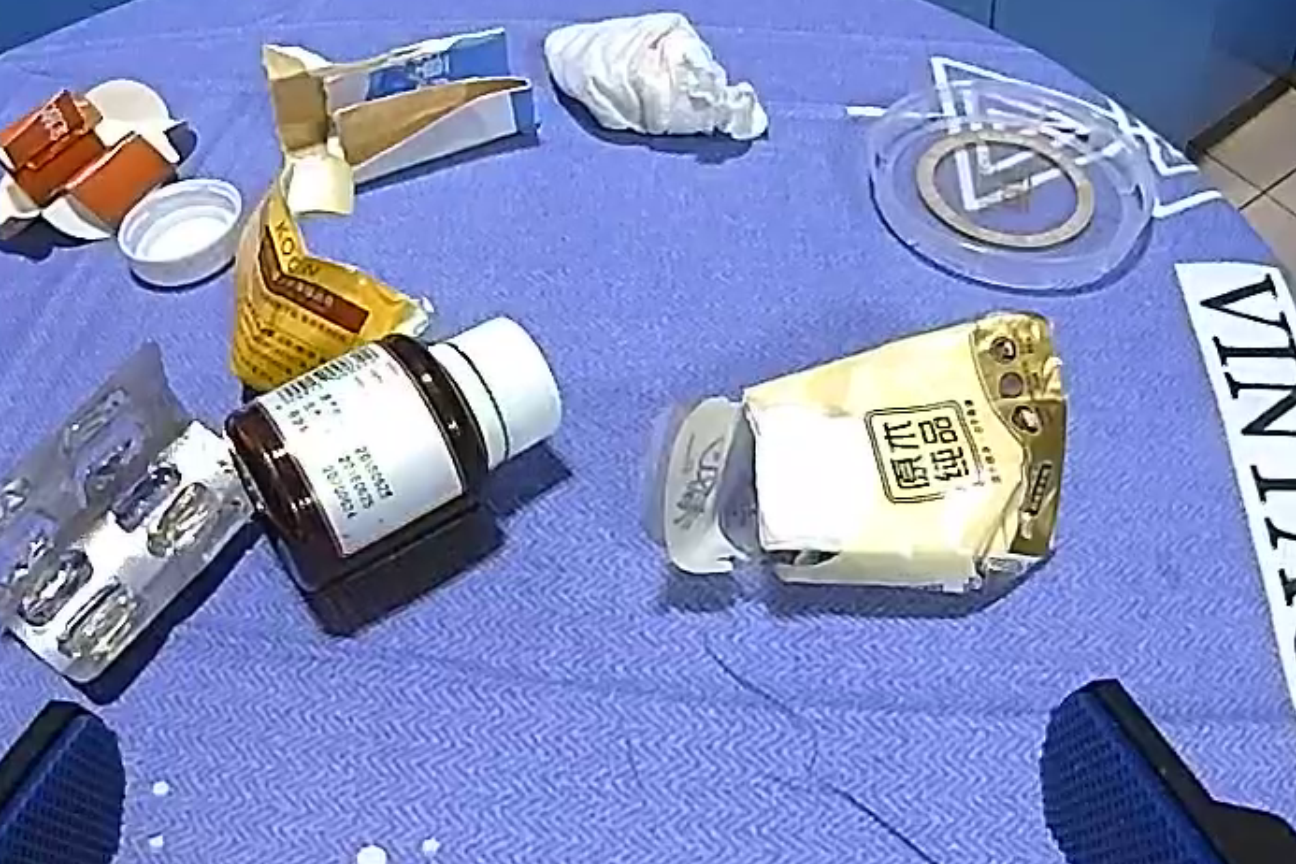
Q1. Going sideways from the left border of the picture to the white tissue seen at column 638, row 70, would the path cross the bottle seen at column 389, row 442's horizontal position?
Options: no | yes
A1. yes

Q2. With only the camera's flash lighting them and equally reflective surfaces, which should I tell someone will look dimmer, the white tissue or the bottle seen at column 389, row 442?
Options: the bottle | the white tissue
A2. the white tissue

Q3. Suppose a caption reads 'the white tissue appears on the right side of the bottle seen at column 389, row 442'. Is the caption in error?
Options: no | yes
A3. no

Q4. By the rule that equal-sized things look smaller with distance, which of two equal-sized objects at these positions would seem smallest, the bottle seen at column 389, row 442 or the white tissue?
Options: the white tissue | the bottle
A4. the white tissue

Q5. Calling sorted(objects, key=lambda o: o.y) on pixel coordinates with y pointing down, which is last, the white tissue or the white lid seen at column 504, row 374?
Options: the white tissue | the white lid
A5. the white lid

